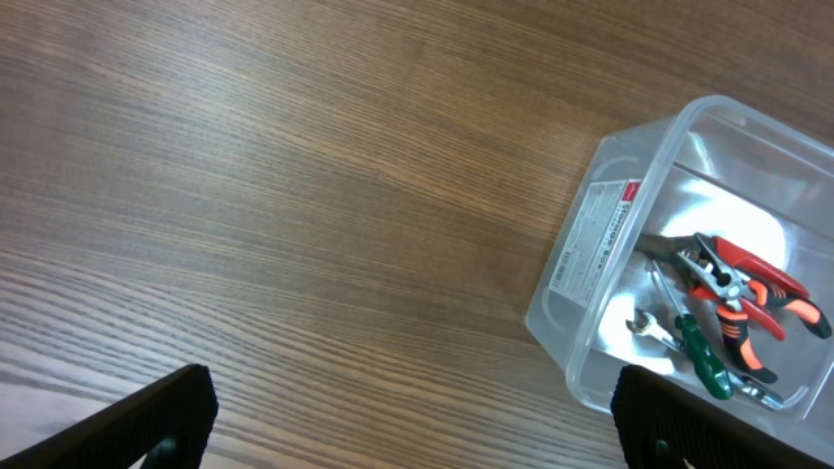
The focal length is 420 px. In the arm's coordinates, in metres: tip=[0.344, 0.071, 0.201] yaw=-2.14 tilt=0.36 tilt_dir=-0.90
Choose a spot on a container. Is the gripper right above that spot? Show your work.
Container: at (710, 171)
Spot straight below the gripper: (381, 246)
Offset right in the picture ≈ 0.261 m
Offset up in the picture ≈ 0.059 m
Picture right, in the arm's axes = (cos(yaw), sin(yaw)) = (cos(-2.14), sin(-2.14)) = (-0.539, -0.842)
Picture up, in the arm's axes = (-sin(yaw), cos(yaw)) = (0.842, -0.539)
Move = offset right × picture right + offset up × picture up = 0.261 × (-0.539, -0.842) + 0.059 × (0.842, -0.539) = (-0.091, -0.252) m
Target = tip + move = (0.344, 0.071) + (-0.091, -0.252) = (0.253, -0.181) m
Distance to move = √((-0.091)² + (-0.252)²) = 0.268 m
Lined up (within 0.02 m)? 0.268 ≥ 0.02, so no
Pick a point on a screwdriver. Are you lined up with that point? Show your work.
Screwdriver: at (710, 370)
Spot straight below the gripper: (381, 246)
Offset right in the picture ≈ 0.258 m
Offset up in the picture ≈ -0.097 m
Picture right, in the arm's axes = (cos(yaw), sin(yaw)) = (cos(-2.14), sin(-2.14)) = (-0.539, -0.842)
Picture up, in the arm's axes = (-sin(yaw), cos(yaw)) = (0.842, -0.539)
Move = offset right × picture right + offset up × picture up = 0.258 × (-0.539, -0.842) + (-0.097) × (0.842, -0.539) = (-0.221, -0.165) m
Target = tip + move = (0.344, 0.071) + (-0.221, -0.165) = (0.123, -0.094) m
Distance to move = √((-0.221)² + (-0.165)²) = 0.276 m
Lined up (within 0.02 m)? 0.276 ≥ 0.02, so no
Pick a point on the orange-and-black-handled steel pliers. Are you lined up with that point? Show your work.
Orange-and-black-handled steel pliers: at (727, 275)
Spot straight below the gripper: (381, 246)
Offset right in the picture ≈ 0.267 m
Offset up in the picture ≈ -0.022 m
Picture right, in the arm's axes = (cos(yaw), sin(yaw)) = (cos(-2.14), sin(-2.14)) = (-0.539, -0.842)
Picture up, in the arm's axes = (-sin(yaw), cos(yaw)) = (0.842, -0.539)
Move = offset right × picture right + offset up × picture up = 0.267 × (-0.539, -0.842) + (-0.022) × (0.842, -0.539) = (-0.162, -0.213) m
Target = tip + move = (0.344, 0.071) + (-0.162, -0.213) = (0.182, -0.142) m
Distance to move = √((-0.162)² + (-0.213)²) = 0.268 m
Lined up (within 0.02 m)? 0.268 ≥ 0.02, so no
